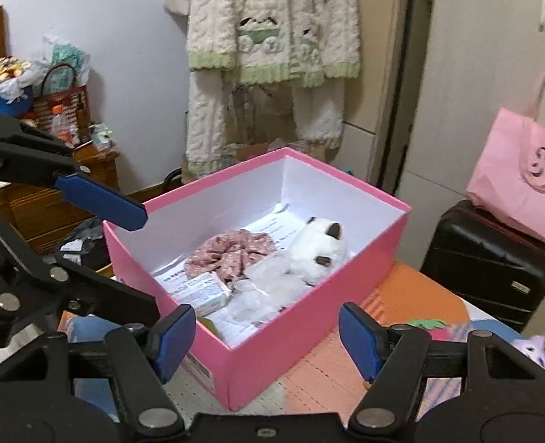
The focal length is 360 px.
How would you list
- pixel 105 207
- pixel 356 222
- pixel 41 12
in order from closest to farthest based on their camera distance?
pixel 105 207 → pixel 356 222 → pixel 41 12

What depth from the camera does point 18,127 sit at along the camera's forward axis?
0.170m

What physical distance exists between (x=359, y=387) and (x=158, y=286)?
0.217 meters

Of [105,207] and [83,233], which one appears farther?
[83,233]

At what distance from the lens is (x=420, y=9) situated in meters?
1.015

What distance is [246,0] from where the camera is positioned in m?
0.847

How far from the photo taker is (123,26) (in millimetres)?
1209

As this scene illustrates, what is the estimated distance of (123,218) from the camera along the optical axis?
0.203 m

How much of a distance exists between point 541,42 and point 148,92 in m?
1.434

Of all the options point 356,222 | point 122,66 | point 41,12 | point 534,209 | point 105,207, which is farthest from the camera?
point 122,66

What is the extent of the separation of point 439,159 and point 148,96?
1163mm

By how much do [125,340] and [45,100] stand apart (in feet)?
4.270

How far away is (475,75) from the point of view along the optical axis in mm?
827

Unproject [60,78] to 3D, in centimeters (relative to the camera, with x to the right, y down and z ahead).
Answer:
(-73.3, -50.1, 105.4)

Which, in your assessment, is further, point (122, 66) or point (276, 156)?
point (122, 66)

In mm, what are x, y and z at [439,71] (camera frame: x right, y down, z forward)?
(468, -422, 896)

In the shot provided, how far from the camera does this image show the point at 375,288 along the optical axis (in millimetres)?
452

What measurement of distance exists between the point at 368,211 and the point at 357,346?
1.173 ft

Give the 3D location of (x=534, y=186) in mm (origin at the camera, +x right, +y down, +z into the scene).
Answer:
(636, -87, 723)

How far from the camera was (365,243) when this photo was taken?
476 mm

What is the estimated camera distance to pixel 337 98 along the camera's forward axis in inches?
48.56

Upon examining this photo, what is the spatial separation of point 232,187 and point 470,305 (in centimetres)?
35.6

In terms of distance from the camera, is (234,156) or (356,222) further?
(234,156)
